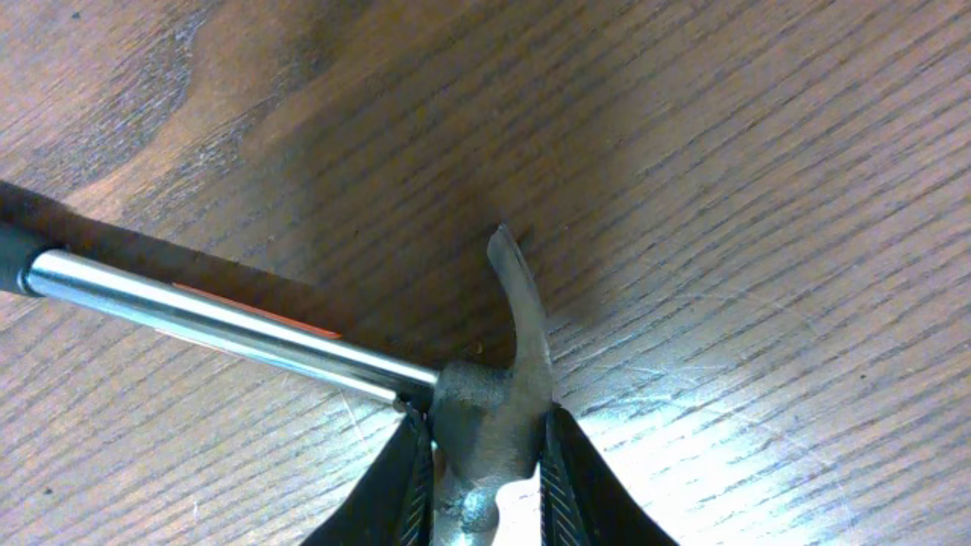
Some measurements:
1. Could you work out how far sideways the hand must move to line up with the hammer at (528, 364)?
right by 0.9 cm
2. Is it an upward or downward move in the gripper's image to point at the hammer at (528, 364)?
up
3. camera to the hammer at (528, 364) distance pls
9.4 cm
